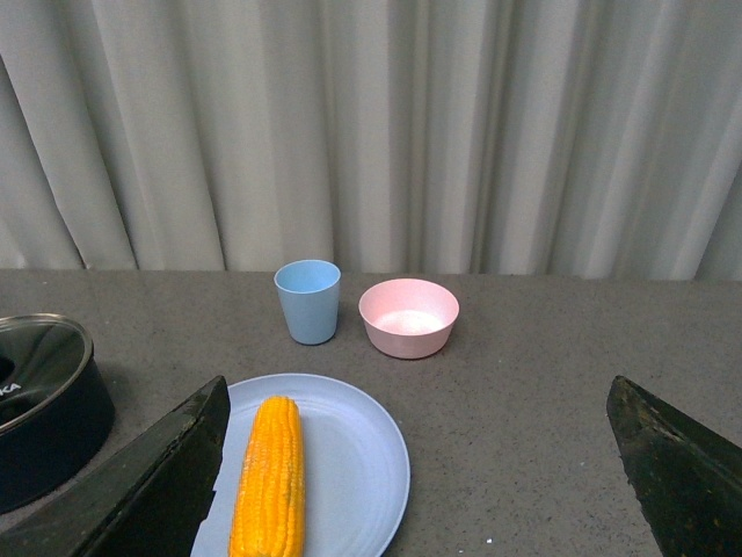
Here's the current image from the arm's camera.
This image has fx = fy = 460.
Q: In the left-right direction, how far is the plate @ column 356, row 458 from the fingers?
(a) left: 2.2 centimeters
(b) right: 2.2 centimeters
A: (a) left: 2.2 centimeters
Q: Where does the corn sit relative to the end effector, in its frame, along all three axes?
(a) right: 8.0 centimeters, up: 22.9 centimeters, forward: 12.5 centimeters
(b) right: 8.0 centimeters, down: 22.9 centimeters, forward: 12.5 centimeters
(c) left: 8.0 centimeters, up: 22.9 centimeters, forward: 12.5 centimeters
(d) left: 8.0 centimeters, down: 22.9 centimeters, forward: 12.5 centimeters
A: (d) left: 8.0 centimeters, down: 22.9 centimeters, forward: 12.5 centimeters
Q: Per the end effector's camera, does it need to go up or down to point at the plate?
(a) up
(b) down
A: (b) down
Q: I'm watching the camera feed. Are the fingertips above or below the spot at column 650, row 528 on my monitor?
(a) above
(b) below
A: (a) above
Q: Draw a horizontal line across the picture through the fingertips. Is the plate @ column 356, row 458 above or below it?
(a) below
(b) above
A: (a) below
